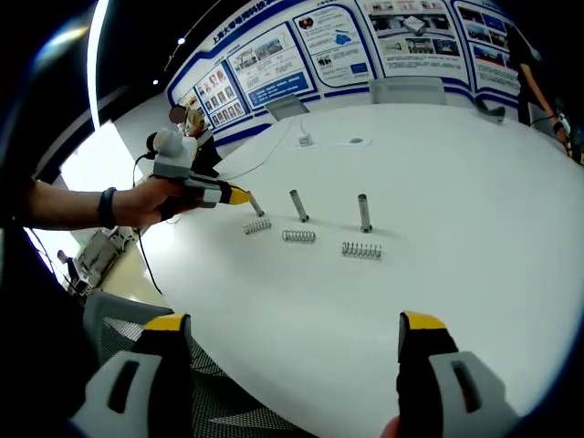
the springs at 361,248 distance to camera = 9.1 inches
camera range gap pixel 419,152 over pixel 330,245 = 3.7 inches
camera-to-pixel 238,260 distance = 12.2 inches
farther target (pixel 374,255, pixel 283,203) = Pixel 283,203
